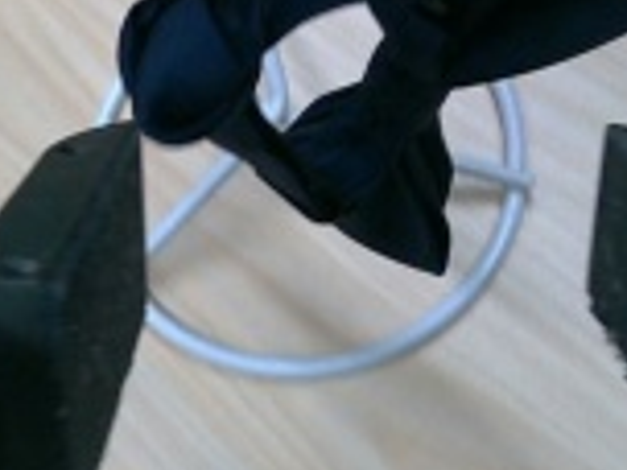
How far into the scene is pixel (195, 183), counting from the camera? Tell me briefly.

Looks like 257 millimetres.

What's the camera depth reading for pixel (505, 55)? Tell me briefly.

That's 138 millimetres.

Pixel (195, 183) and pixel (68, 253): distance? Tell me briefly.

About 184 millimetres.

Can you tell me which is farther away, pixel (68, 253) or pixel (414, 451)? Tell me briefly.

Pixel (414, 451) lies farther out.

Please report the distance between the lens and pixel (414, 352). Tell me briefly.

About 251 millimetres.

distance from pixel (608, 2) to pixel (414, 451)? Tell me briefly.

Roughly 146 millimetres in a straight line.

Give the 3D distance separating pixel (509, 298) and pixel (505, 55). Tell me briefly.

approx 125 millimetres

